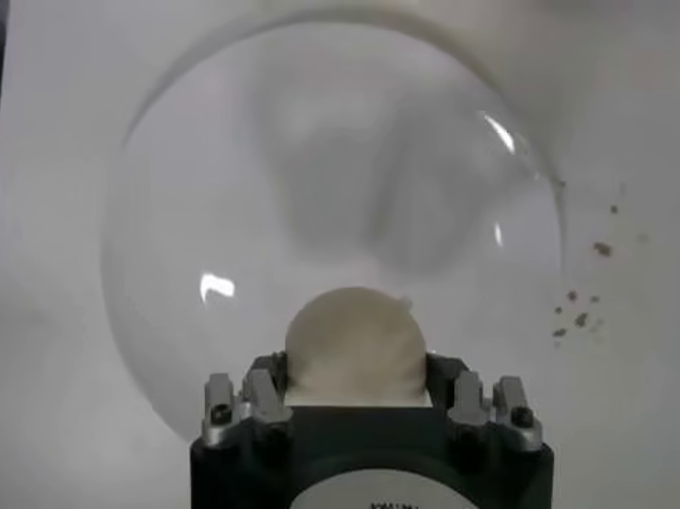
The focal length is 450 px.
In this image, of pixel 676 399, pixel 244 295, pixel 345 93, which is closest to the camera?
pixel 345 93

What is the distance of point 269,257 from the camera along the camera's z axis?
325mm

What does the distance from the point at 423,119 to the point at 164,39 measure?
185mm

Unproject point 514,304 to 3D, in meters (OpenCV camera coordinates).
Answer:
(0.128, 0.037, 0.333)

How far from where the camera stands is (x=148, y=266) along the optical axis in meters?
0.308

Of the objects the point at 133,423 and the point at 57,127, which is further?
the point at 133,423

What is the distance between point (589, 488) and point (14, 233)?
0.486 m

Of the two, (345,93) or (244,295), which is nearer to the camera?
(345,93)

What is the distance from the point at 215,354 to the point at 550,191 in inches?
10.36

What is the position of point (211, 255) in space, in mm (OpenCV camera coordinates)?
(-91, 1, 320)

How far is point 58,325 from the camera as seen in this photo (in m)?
0.329

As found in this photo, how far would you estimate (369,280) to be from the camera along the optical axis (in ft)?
1.088

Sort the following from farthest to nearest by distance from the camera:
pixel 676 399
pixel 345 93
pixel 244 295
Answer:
1. pixel 676 399
2. pixel 244 295
3. pixel 345 93

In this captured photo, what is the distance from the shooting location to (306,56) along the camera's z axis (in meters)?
0.289

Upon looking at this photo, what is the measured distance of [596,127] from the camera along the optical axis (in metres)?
0.329

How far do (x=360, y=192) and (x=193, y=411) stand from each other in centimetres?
19.6

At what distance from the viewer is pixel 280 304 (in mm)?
330

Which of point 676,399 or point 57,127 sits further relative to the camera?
point 676,399

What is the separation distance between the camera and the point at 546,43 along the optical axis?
319 millimetres

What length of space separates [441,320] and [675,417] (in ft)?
0.696

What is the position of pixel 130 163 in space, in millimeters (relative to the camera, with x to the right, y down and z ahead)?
(-136, -59, 292)

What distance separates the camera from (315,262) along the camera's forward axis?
0.328 meters

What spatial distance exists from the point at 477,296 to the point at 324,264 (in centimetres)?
11.5
